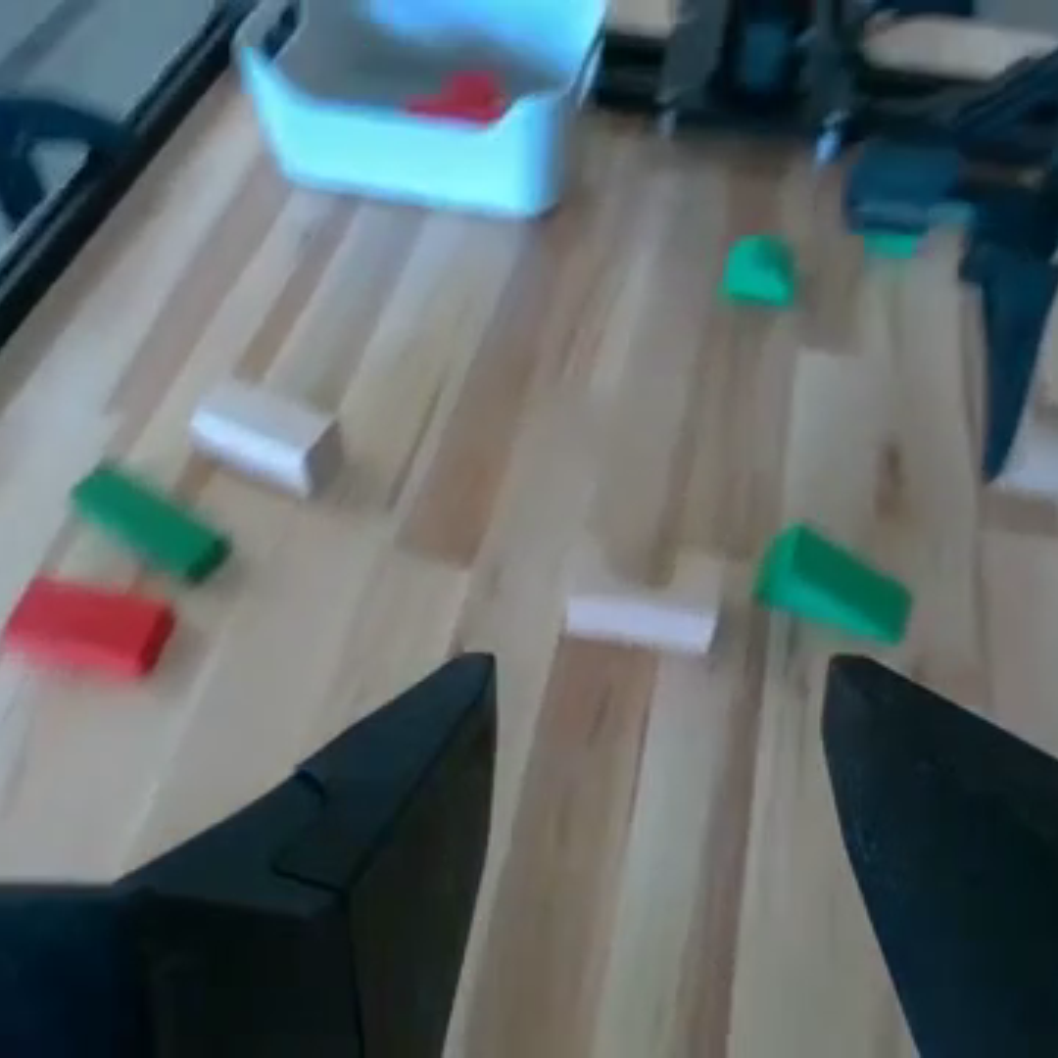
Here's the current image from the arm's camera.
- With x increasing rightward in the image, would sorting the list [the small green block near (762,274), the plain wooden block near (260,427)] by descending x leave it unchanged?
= yes
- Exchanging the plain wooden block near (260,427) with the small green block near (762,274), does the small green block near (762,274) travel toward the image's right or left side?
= left
